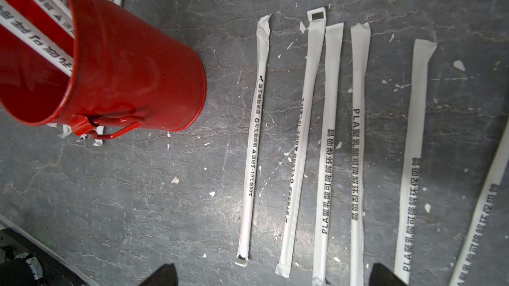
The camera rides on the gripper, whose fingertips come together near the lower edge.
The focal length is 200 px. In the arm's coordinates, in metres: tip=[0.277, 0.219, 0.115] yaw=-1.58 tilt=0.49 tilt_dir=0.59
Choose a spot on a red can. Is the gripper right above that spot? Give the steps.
Red can: at (136, 83)
Spot straight below the gripper: (308, 208)
Gap right in the image ≈ -0.114 m
Gap up in the image ≈ 0.098 m
Image right, in the arm's axes = (cos(yaw), sin(yaw)) = (cos(-1.58), sin(-1.58)) = (-0.009, -1.000)
Image up, in the arm's axes = (-sin(yaw), cos(yaw)) = (1.000, -0.009)
Move = gap right × image right + gap up × image up = -0.114 × (-0.009, -1.000) + 0.098 × (1.000, -0.009) = (0.099, 0.113) m
Goal = tip + move = (0.277, 0.219) + (0.099, 0.113) = (0.376, 0.332) m
Distance to move = √(0.099² + 0.113²) = 0.150 m
Lined up (within 0.02 m)? 0.150 ≥ 0.02, so no
